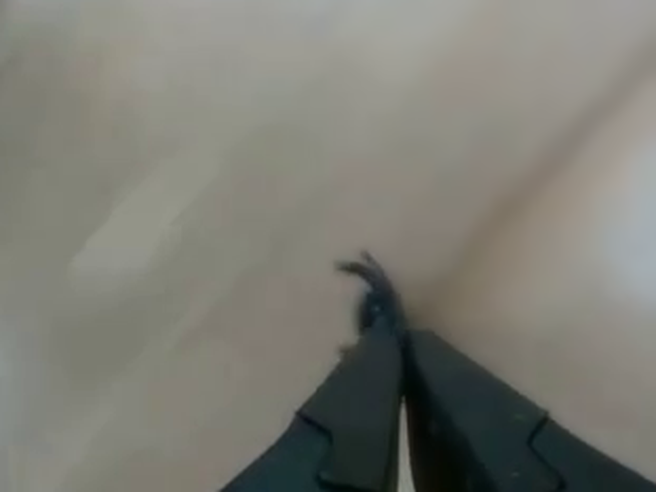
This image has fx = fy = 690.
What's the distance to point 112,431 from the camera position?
15.4 cm
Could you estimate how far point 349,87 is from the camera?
13.8 cm
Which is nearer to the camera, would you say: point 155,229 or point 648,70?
point 648,70
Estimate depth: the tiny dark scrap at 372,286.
13.7 cm
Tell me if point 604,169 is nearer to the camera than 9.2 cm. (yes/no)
no
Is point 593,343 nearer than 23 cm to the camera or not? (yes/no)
yes
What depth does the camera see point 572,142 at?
12.7 cm
